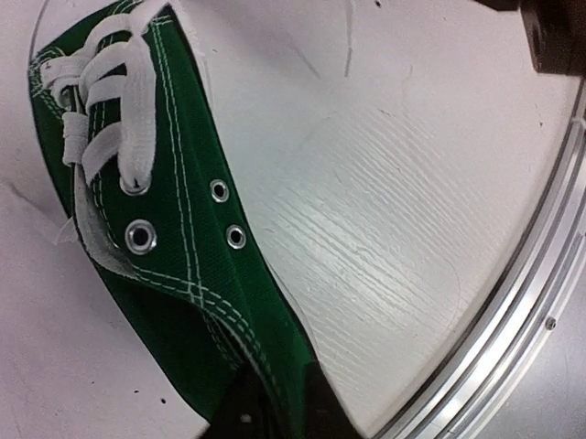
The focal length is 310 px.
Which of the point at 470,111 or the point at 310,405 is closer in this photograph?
the point at 310,405

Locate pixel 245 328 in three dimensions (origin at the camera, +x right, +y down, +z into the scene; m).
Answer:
(-0.011, 0.032, 0.082)

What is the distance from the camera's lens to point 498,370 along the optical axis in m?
0.183

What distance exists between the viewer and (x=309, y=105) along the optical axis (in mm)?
158

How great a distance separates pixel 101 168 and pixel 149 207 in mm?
20

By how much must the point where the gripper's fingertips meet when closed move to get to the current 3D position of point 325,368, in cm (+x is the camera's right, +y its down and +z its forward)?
(2.4, 4.0, 7.6)

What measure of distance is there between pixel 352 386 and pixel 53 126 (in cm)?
21.3

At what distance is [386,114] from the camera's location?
0.542 feet

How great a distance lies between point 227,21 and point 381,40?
0.091 meters

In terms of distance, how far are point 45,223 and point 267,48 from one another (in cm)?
15.6

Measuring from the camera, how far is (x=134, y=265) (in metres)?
0.077

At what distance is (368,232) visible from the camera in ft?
0.551

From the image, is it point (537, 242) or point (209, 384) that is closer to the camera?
point (209, 384)

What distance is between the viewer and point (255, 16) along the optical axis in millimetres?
149

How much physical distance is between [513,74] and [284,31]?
181 millimetres

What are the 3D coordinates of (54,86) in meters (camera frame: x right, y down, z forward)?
(-0.090, -0.050, 0.092)

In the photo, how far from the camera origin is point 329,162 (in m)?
0.161

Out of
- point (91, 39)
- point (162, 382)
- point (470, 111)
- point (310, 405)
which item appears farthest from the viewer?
point (470, 111)

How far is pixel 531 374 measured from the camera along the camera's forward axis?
0.193 meters

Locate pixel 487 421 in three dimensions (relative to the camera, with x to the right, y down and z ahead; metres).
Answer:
(0.173, 0.177, 0.186)

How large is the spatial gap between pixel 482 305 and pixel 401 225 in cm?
9.7

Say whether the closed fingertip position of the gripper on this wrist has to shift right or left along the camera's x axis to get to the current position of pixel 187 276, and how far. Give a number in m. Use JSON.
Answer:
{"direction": "left", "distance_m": 0.027}

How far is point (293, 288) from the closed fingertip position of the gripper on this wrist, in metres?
0.070

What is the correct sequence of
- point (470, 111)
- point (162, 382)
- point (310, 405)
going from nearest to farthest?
1. point (310, 405)
2. point (162, 382)
3. point (470, 111)

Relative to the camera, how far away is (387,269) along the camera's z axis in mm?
171

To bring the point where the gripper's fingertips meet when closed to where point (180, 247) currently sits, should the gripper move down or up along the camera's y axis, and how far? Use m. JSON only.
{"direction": "up", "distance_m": 0.043}

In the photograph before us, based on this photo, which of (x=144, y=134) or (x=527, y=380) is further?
(x=527, y=380)
